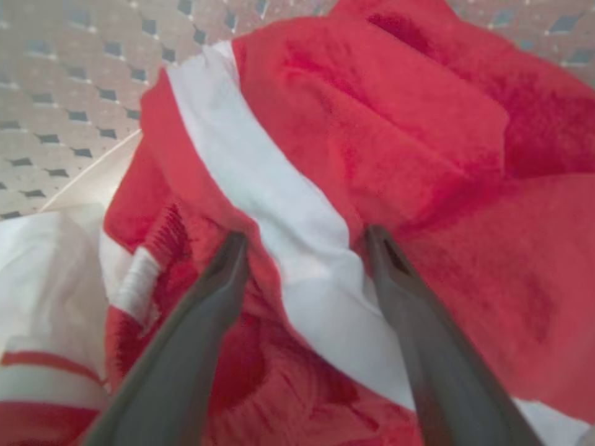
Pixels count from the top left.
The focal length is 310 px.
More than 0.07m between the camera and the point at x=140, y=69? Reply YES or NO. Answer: YES
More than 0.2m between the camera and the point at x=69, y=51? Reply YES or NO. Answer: NO
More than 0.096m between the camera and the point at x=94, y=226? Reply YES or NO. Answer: YES
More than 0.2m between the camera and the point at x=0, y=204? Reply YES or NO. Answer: NO
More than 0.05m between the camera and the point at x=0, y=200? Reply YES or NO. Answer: YES
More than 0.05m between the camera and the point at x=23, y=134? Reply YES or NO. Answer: YES
